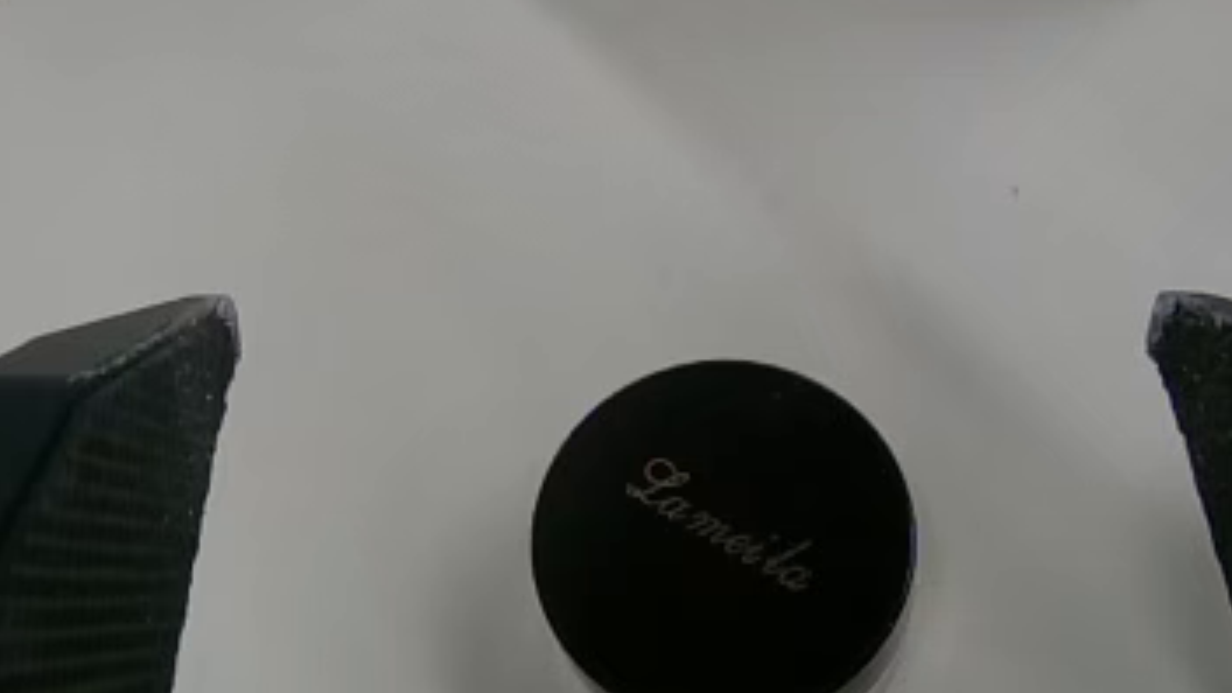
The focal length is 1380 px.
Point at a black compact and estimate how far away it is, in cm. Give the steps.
Location: (722, 558)
Edges: (533, 553), (915, 553)
Size in pixels = 915 − 533 = 382 px
Real size ≈ 5.2 cm
Distance = focal length × real size ÷ size in pixels = 1380 × 5.2 ÷ 382 = 18.8 cm
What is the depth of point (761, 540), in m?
0.188
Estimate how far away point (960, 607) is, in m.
0.196
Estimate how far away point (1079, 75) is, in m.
0.248
